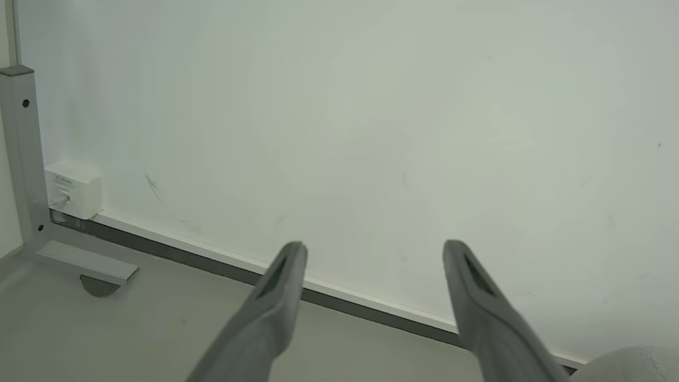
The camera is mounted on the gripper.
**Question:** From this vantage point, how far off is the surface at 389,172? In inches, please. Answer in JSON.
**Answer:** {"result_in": 25.1}

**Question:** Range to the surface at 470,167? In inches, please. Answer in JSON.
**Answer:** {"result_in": 24.2}

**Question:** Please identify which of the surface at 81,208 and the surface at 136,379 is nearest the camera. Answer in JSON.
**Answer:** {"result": "surface at 136,379"}

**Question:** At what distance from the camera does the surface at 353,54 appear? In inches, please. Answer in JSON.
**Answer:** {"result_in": 22.3}

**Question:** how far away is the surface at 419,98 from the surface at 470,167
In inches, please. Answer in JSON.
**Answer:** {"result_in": 6.3}

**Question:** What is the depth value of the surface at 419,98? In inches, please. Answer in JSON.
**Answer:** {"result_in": 22.8}

